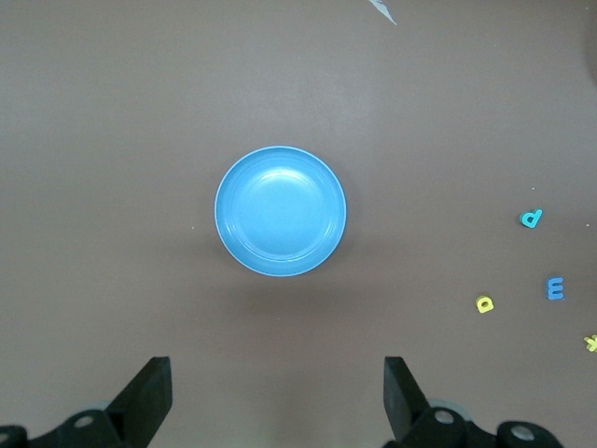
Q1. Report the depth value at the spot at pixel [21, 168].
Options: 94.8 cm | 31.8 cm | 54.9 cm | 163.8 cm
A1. 54.9 cm

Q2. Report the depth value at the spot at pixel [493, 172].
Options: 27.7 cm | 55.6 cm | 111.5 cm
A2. 55.6 cm

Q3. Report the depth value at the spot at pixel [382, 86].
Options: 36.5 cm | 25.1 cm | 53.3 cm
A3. 53.3 cm

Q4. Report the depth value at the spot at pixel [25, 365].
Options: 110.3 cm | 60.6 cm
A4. 60.6 cm

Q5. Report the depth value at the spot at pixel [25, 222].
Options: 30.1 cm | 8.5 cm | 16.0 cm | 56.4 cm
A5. 56.4 cm

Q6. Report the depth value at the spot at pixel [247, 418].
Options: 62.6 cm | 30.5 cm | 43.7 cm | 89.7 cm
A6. 62.6 cm

